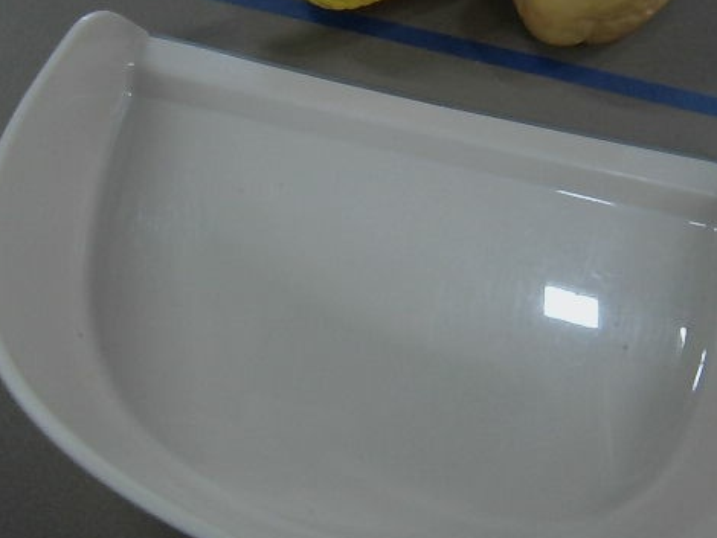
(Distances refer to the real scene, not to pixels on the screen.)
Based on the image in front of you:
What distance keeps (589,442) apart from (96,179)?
0.17m

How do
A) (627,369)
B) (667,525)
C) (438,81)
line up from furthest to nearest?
(438,81), (627,369), (667,525)

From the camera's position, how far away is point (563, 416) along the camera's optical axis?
21.1 cm

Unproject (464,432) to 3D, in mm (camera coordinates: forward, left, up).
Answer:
(207, -31, -47)

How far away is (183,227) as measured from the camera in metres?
0.23

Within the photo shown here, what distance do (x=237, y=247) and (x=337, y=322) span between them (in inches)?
1.60

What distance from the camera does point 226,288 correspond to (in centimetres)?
22.0

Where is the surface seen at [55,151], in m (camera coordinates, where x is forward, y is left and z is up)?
(0.224, 0.095, 0.037)

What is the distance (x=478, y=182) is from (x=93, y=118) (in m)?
0.13

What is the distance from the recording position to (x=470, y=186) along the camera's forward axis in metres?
0.24

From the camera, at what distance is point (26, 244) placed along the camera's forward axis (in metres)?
0.21

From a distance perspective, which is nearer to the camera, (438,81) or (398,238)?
(398,238)

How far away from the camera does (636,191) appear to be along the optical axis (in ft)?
0.82

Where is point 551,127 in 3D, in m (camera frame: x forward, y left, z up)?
(0.260, -0.071, 0.053)

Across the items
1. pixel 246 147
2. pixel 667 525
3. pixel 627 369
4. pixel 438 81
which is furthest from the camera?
pixel 438 81

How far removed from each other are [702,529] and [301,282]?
0.13m

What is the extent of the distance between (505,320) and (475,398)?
2.8cm

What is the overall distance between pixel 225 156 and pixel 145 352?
0.07 meters

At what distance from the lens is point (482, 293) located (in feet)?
0.74

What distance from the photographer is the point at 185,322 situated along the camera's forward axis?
21.4 centimetres

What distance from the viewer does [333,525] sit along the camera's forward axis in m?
0.19

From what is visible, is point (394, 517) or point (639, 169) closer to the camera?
point (394, 517)

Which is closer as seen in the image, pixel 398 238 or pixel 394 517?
pixel 394 517
